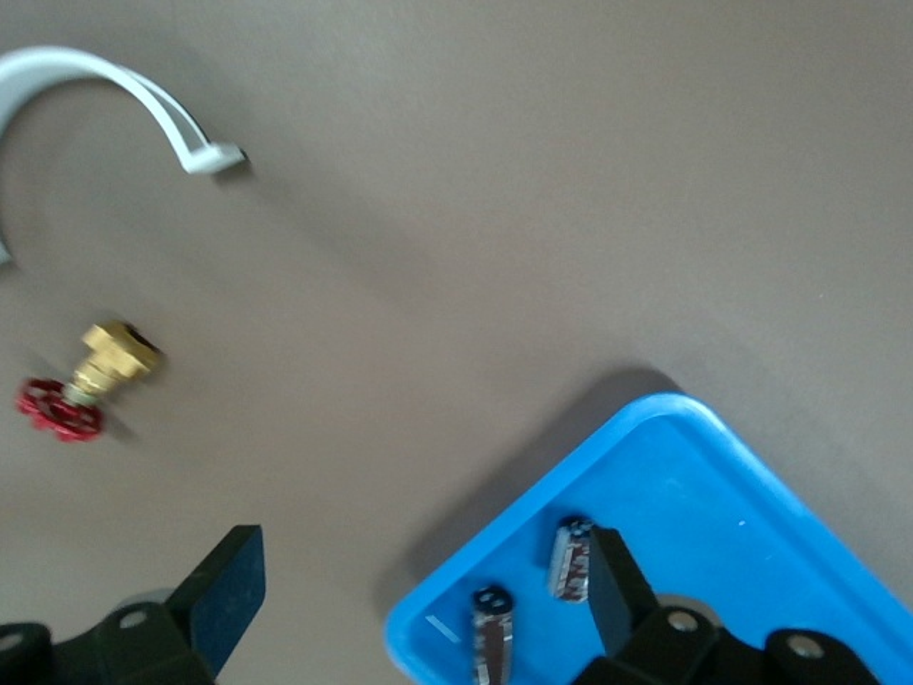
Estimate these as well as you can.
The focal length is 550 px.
Measured from the fingertips, the capacitors near (492, 635) is 232 millimeters away.
The gap between the jaw tips and the red handle near (60, 414) is about 297 millimeters.
